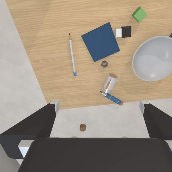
As viewed from the wrist camera, by how much is the plug above or below the gripper's line? I need it in centimeters. Roughly is fine.
3 up

As viewed from the wrist camera, by how much is the block at (139, 14) above or below the gripper's line? I need it in centimeters. Roughly is fine.
7 up

How far forward, along the gripper's axis, is the plug from the tips of the jaws? I need it in centimeters. Roughly is fine. Just the number.
28

